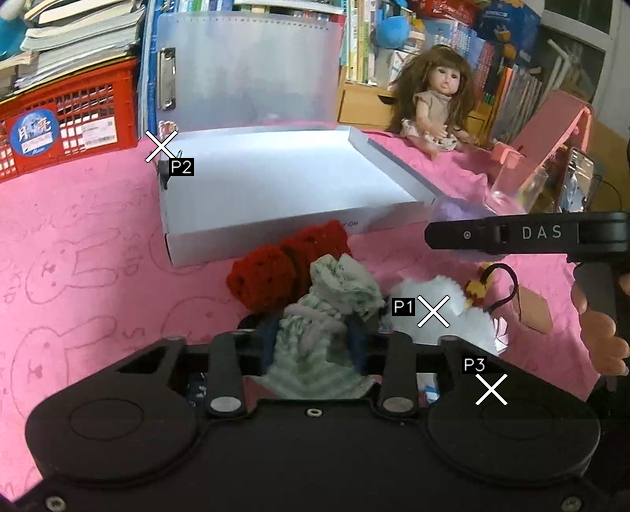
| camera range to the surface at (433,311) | 171 millimetres. |
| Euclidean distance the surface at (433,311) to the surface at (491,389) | 118 millimetres. |
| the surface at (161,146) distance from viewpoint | 315 millimetres. |
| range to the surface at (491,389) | 58 millimetres. |
